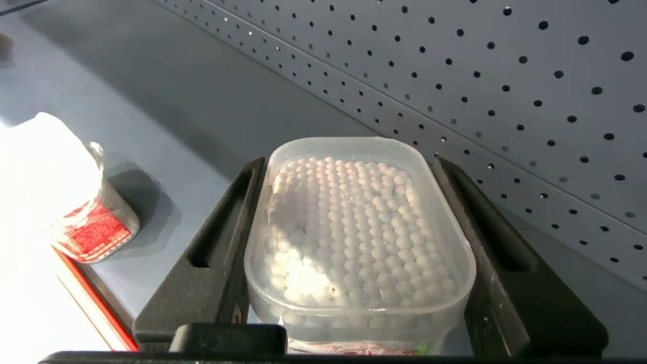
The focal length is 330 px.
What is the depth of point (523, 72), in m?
0.255
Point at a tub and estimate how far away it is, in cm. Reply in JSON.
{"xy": [353, 252], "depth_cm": 10.3}
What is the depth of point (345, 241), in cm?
10.6
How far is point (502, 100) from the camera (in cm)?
27.6
